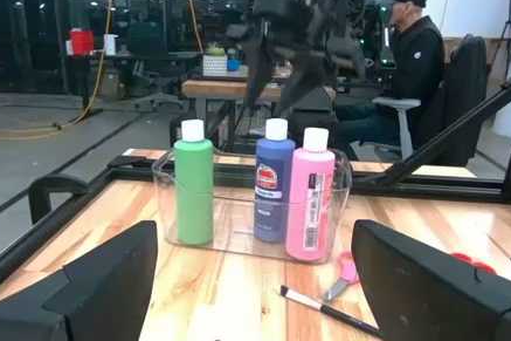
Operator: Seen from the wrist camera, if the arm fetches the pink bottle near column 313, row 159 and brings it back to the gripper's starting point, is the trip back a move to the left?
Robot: yes
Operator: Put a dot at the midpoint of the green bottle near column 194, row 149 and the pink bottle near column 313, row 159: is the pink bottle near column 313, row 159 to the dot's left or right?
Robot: right
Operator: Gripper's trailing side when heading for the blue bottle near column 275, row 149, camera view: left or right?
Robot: left
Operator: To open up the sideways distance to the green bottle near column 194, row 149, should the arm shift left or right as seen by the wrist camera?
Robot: right
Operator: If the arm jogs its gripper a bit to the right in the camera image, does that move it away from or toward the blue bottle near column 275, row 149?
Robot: toward
